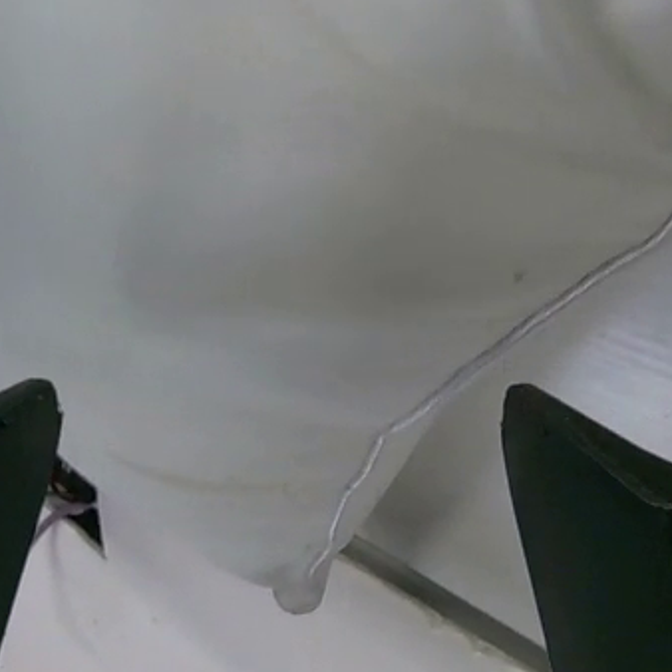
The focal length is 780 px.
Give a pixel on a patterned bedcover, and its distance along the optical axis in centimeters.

Patterned bedcover not found

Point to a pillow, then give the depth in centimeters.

column 251, row 124, 18 cm

